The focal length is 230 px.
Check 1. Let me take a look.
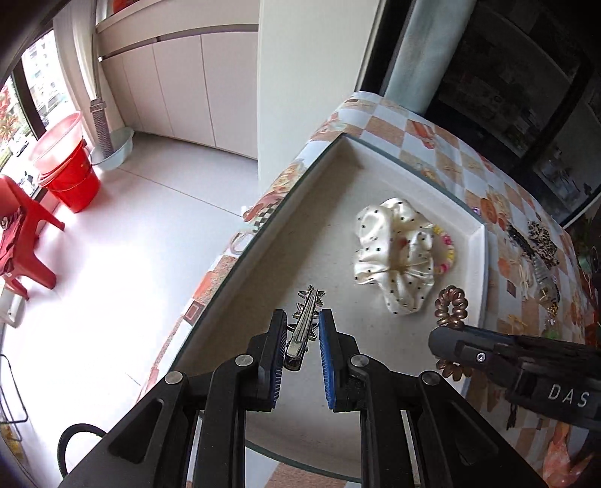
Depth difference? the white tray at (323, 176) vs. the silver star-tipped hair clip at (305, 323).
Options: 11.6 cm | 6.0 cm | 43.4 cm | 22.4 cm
11.6 cm
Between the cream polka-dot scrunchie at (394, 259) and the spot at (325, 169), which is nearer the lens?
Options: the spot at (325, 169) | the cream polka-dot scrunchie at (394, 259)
the cream polka-dot scrunchie at (394, 259)
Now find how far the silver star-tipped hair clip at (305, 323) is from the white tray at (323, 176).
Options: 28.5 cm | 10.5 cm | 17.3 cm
17.3 cm
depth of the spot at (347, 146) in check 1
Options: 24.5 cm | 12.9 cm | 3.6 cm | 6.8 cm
24.5 cm
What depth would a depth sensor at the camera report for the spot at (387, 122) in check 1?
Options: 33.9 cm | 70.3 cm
33.9 cm
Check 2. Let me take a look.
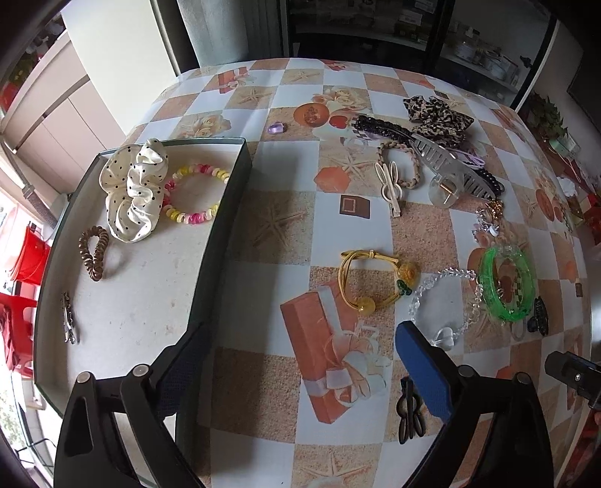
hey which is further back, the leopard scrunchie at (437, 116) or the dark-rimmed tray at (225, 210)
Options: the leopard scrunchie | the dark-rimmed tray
the leopard scrunchie
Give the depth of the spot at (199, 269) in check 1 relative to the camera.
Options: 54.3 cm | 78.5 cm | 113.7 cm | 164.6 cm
78.5 cm
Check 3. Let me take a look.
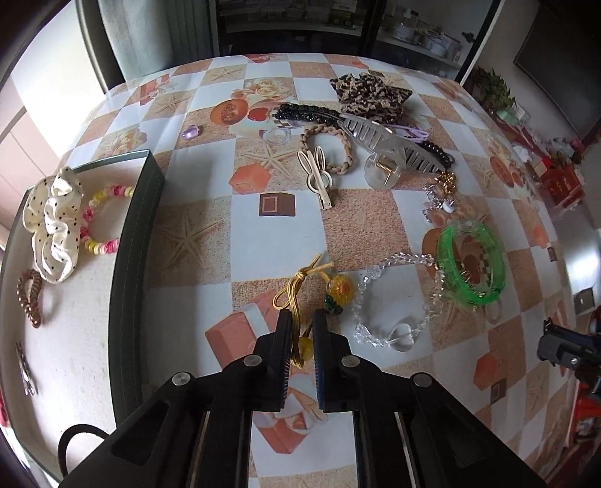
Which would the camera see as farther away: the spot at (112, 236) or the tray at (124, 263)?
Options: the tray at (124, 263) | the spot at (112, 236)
the spot at (112, 236)
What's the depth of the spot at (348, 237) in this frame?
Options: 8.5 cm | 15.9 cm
15.9 cm
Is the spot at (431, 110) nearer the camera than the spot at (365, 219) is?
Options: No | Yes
No
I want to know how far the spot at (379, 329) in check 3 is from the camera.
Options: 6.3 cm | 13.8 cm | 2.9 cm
13.8 cm
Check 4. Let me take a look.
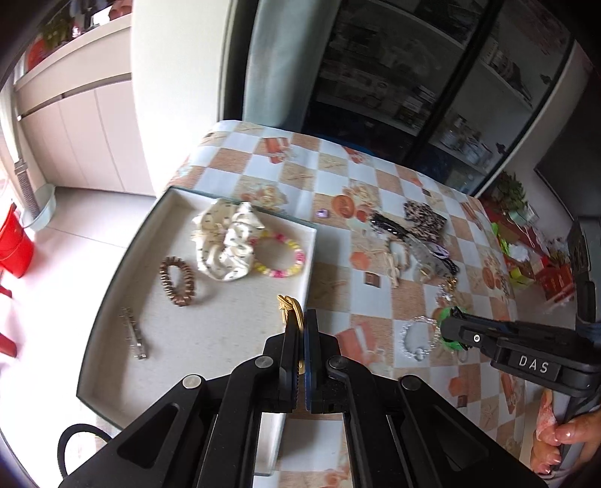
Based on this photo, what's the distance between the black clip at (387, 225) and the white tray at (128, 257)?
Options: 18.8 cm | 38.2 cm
38.2 cm
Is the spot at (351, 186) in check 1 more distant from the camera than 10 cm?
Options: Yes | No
Yes
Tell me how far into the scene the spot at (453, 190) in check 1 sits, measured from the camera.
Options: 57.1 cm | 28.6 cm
28.6 cm
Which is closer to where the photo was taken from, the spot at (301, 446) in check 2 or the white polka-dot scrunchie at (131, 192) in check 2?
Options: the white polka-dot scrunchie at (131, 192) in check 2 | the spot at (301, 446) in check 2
the spot at (301, 446) in check 2
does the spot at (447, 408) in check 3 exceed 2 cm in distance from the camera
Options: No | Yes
Yes
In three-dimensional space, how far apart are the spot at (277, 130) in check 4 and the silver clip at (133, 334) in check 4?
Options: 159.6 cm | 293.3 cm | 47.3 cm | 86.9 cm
47.3 cm
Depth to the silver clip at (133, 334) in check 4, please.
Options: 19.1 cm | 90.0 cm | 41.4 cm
19.1 cm
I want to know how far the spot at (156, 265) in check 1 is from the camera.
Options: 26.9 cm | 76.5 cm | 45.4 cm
76.5 cm
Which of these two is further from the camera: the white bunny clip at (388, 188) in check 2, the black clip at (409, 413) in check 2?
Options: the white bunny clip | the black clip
the white bunny clip
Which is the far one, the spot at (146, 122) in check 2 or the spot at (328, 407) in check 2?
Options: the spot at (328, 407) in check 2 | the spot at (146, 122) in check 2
the spot at (146, 122) in check 2
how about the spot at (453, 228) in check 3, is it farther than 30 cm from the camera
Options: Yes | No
No
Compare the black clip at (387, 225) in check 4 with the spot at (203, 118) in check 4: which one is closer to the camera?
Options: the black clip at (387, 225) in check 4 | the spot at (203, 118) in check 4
the black clip at (387, 225) in check 4
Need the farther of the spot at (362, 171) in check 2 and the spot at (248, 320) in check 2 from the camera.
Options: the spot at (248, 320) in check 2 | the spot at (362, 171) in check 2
the spot at (362, 171) in check 2
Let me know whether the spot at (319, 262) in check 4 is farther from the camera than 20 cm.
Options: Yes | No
Yes
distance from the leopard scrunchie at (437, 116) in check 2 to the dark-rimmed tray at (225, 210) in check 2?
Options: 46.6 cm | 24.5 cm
24.5 cm
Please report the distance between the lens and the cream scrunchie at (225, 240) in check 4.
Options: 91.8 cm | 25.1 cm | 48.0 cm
25.1 cm
